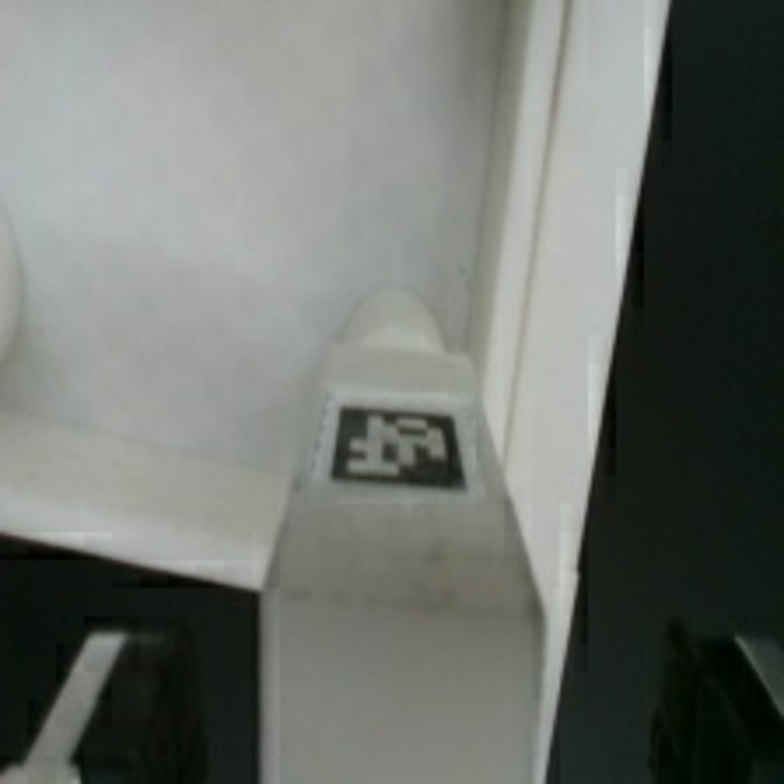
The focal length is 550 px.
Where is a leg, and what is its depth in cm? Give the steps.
Position in the image: (393, 526)
Endpoints: (278, 537), (519, 537)
Size in the image = 519 - 278 = 241 px
Actual size ≈ 3.1 cm
Distance from the camera = focal length × actual size / size in the image = 550 × 3.1 / 241 = 7.1 cm
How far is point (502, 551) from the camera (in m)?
0.07
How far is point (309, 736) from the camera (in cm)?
6.4
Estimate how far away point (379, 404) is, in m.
0.10
